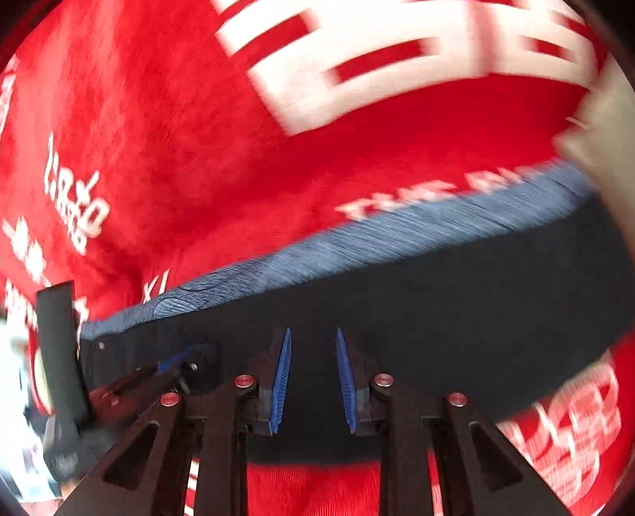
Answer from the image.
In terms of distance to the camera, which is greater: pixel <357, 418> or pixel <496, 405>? pixel <496, 405>
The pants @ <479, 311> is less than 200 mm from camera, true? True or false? true
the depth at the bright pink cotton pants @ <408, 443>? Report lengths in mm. I can't tell, because I don't see any bright pink cotton pants.
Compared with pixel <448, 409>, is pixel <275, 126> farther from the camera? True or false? true
